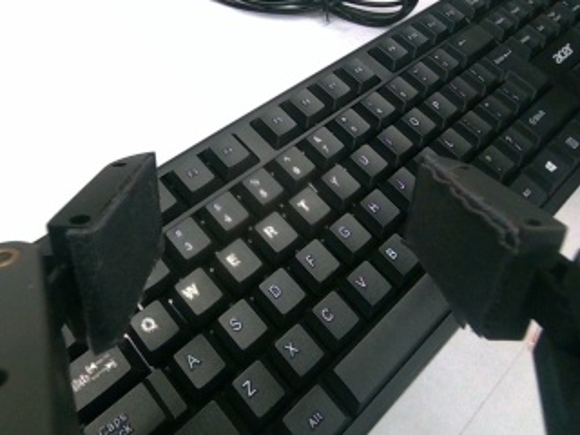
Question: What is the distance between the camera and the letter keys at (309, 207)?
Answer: Along the camera's viewing axis, the letter keys at (309, 207) is 162 mm out.

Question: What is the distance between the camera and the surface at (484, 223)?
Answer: Along the camera's viewing axis, the surface at (484, 223) is 85 mm out.

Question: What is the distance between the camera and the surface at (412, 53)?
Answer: Along the camera's viewing axis, the surface at (412, 53) is 221 mm out.

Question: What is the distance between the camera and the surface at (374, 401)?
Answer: Along the camera's viewing axis, the surface at (374, 401) is 138 mm out.

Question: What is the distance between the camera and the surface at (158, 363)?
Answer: Along the camera's viewing axis, the surface at (158, 363) is 129 mm out.

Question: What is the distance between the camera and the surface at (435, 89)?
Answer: Along the camera's viewing axis, the surface at (435, 89) is 214 mm out.

